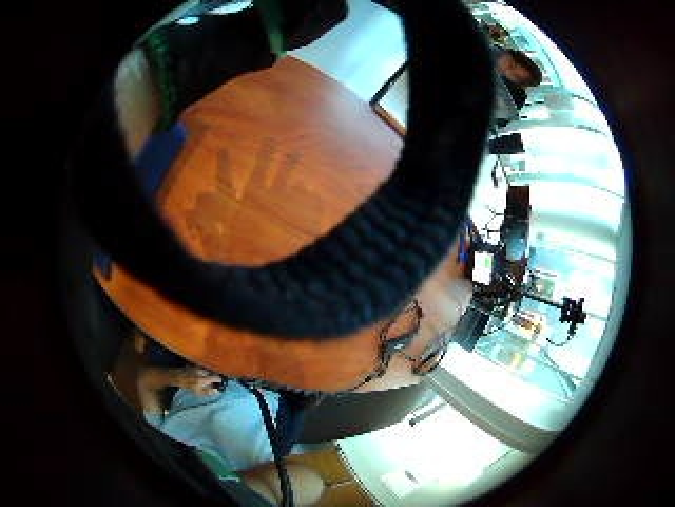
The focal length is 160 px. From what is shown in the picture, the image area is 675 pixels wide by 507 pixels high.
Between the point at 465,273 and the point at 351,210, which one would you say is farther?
the point at 465,273

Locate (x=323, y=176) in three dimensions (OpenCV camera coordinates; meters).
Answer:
(-0.031, -0.111, 0.248)

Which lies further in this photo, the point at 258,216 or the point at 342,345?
the point at 342,345

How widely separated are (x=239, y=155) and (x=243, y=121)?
61 mm

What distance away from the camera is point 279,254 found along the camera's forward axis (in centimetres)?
23.8

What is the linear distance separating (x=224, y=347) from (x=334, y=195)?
34.3 cm

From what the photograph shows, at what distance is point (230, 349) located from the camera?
219mm

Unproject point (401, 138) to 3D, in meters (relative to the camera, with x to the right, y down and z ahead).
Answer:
(0.130, -0.233, 0.296)

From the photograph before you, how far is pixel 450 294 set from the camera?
1.477ft

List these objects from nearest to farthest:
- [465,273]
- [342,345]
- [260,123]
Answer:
[260,123] < [342,345] < [465,273]

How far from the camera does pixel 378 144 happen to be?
27.7 centimetres

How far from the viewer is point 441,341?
49.8cm

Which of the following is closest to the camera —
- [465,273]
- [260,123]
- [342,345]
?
[260,123]

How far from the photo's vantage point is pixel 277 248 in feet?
0.78

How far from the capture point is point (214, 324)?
0.20m

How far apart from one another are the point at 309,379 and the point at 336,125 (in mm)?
527

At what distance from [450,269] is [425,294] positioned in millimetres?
125

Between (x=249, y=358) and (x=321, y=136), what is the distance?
426mm

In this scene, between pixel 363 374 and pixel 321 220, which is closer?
pixel 321 220

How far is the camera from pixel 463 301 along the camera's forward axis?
1.652ft

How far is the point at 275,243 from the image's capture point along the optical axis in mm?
234

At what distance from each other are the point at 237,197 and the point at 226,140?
9.6cm

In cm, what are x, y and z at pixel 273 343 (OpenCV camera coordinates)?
(-12.9, 18.4, 25.1)
